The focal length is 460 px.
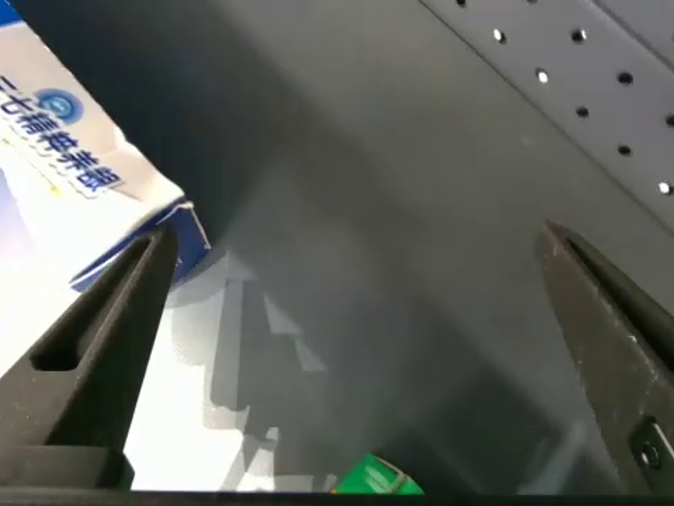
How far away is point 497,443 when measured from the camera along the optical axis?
188 millimetres

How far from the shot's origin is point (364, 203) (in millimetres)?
207

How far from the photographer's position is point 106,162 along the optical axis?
0.135 metres

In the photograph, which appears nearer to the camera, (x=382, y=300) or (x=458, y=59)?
(x=382, y=300)

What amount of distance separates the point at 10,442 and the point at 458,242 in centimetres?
17.9

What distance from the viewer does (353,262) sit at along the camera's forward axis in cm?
19.8

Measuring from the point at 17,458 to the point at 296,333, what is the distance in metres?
0.126

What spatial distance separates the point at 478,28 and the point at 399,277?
124 mm

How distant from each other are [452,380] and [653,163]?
0.127 meters

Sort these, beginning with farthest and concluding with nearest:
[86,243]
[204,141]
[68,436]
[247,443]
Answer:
[204,141]
[247,443]
[86,243]
[68,436]

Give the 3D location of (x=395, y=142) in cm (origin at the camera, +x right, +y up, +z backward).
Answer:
(2.6, 5.1, -21.8)

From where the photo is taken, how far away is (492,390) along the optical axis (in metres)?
0.194

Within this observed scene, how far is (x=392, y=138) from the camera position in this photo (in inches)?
8.61

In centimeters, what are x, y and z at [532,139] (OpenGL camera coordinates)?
(9.3, 5.4, -22.8)

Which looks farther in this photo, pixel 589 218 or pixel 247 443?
pixel 589 218

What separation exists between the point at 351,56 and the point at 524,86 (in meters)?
0.083

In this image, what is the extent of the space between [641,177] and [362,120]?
0.415ft

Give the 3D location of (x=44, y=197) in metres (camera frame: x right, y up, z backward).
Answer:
(-0.080, 0.015, -0.122)

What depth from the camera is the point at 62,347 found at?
84 mm

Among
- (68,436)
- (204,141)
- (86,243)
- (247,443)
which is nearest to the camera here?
(68,436)

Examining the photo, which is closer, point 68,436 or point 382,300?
point 68,436

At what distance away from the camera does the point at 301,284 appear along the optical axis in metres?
0.191

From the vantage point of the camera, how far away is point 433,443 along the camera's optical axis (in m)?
0.184
